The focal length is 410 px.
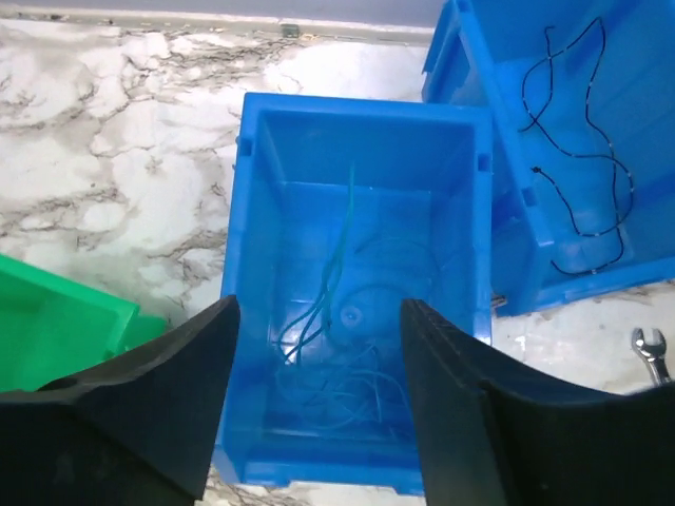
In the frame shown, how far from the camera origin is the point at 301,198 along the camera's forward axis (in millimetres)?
347

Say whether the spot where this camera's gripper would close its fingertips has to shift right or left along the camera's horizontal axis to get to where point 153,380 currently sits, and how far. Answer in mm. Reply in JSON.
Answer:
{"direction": "left", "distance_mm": 29}

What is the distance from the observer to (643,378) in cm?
32.6

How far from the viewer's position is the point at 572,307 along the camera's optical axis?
13.26 inches

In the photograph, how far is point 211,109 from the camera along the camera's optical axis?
370 mm

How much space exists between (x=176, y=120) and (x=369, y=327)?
0.816 feet

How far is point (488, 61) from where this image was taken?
255 mm

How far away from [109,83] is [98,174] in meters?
0.09

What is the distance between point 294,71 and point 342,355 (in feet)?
0.84

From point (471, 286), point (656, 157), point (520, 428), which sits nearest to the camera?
point (520, 428)

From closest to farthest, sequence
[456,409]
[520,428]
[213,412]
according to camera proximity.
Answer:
[520,428], [456,409], [213,412]

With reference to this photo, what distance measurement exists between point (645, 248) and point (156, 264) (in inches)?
15.63

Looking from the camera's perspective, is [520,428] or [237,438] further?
[237,438]

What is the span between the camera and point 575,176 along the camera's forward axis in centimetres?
35.1

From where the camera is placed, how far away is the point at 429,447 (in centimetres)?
9.5

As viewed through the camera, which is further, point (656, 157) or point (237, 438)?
point (656, 157)

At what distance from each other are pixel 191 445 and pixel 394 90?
1.158ft

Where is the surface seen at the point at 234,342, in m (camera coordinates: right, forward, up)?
(-0.034, 0.131, -0.027)

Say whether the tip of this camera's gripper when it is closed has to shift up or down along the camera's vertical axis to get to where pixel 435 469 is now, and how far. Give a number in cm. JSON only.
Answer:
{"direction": "down", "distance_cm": 2.8}

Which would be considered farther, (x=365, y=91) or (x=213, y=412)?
(x=365, y=91)

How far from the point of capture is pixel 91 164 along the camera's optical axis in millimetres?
359

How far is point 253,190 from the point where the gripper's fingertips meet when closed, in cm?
12.3

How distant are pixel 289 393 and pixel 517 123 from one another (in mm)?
301

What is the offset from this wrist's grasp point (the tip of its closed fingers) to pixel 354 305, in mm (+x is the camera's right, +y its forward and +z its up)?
(18, 182, -19)

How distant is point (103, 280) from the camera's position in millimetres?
339

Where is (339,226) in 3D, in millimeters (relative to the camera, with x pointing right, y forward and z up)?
(-1, 345, 27)

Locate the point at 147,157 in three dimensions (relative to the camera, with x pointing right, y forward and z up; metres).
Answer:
(-0.170, 0.360, 0.088)
